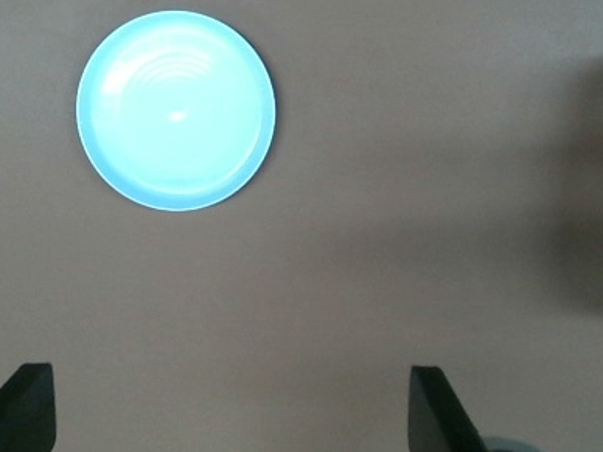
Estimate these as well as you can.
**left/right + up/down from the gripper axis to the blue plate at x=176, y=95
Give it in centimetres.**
7.8 centimetres to the left, 9.9 centimetres up

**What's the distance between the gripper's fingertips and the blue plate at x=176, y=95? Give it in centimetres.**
43.4 centimetres

